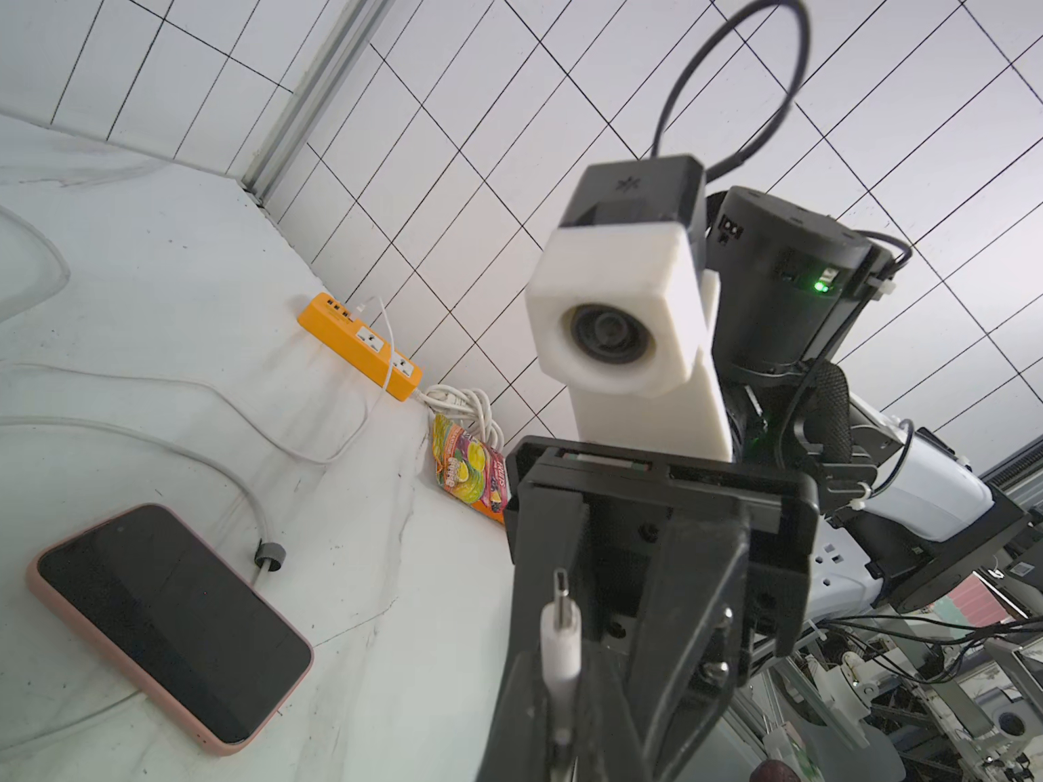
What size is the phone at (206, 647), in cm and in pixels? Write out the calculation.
Real span: about 15.0 cm
Opposite edges: (80, 533), (275, 710)
Span in the image = sqrt((275 - 80)^2 + (710 - 533)^2) = 263 px
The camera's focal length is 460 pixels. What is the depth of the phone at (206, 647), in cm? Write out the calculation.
Distance from the camera = focal length * real span / span in the image = 460 * 15.0 / 263 = 26.2 cm
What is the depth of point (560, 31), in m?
0.593
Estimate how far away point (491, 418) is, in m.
0.733
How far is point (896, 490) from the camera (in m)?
0.308
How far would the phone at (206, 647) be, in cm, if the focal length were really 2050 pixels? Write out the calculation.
Distance from the camera = focal length * real span / span in the image = 2050 * 15.0 / 263 = 116.9 cm
